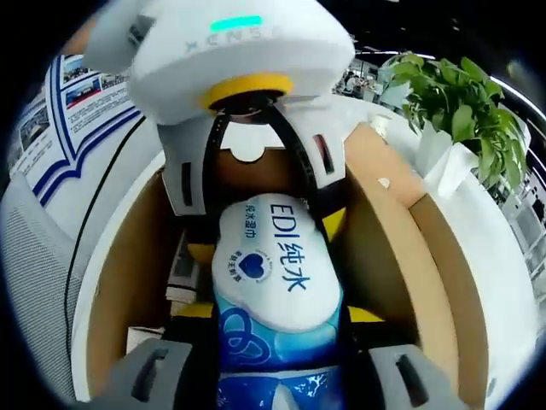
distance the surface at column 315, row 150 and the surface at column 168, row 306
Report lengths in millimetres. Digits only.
161

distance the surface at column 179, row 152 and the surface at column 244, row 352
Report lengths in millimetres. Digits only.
111

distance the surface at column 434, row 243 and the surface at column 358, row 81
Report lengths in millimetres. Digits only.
5995

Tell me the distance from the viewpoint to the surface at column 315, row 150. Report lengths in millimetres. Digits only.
97

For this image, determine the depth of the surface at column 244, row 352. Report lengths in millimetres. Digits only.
73

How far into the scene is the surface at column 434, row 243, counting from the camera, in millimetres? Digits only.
159

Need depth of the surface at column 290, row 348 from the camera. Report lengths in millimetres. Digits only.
76

